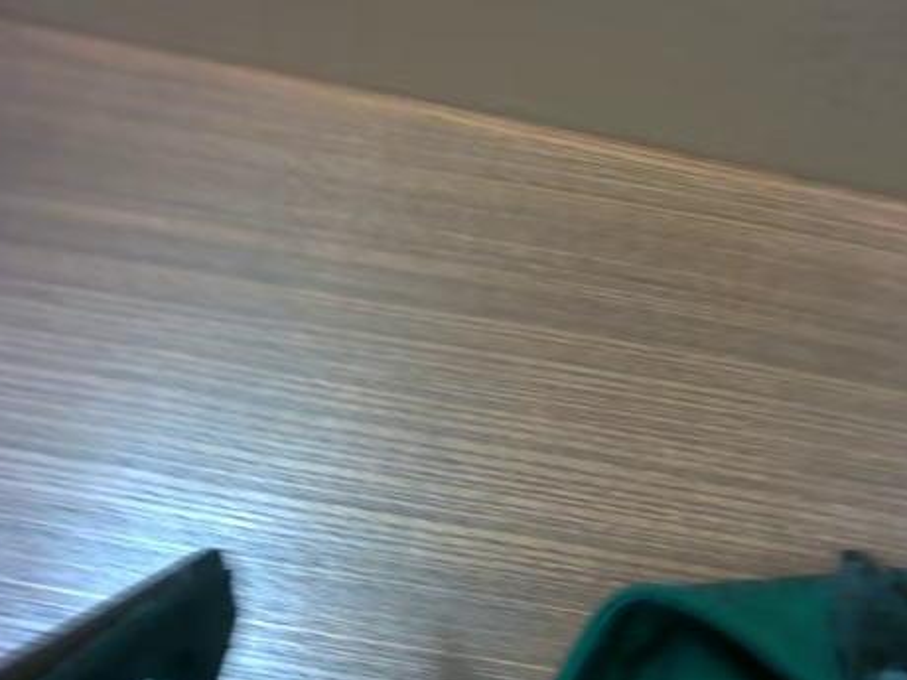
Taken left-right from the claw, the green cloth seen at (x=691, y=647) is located 4.3 centimetres right.
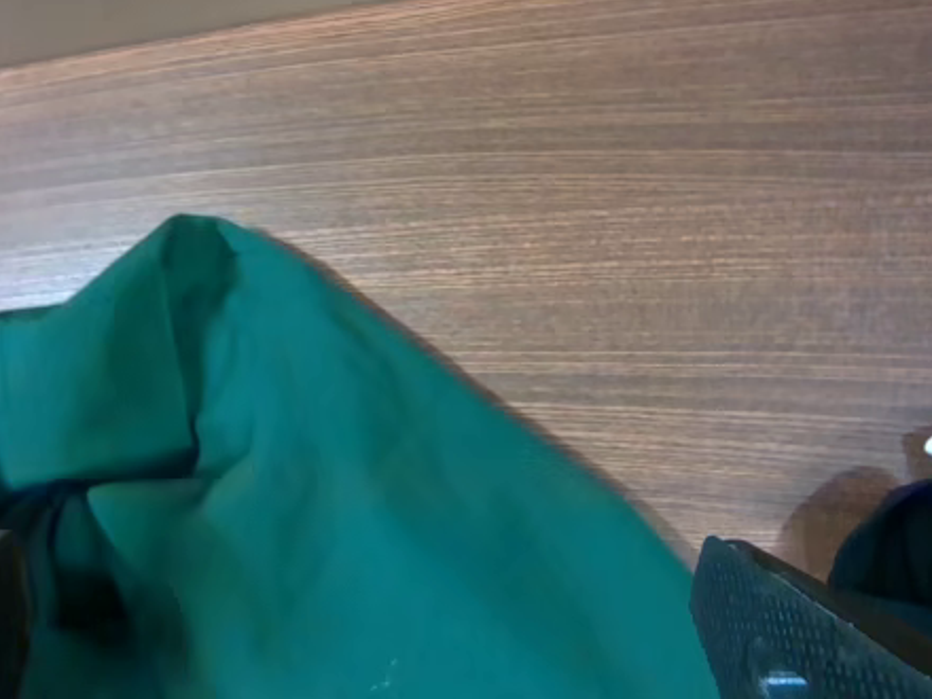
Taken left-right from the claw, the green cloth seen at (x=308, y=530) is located 3.3 centimetres left.
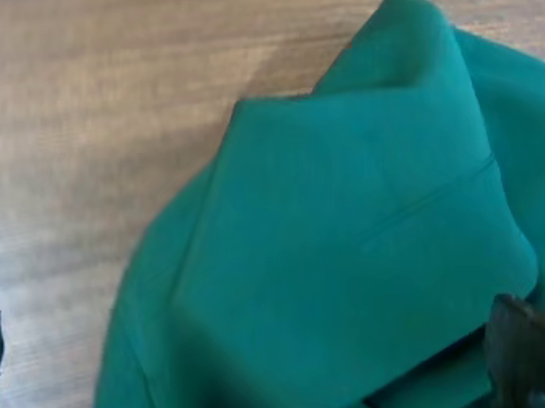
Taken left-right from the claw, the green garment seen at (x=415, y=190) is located 5.2 centimetres right.
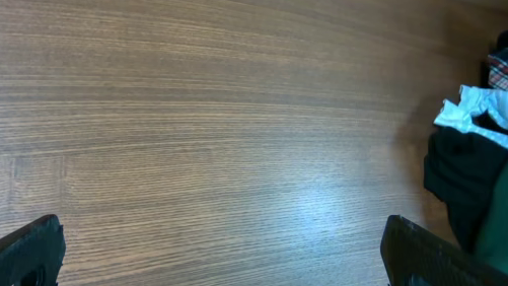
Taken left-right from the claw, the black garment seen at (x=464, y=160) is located 30.9 centimetres right.
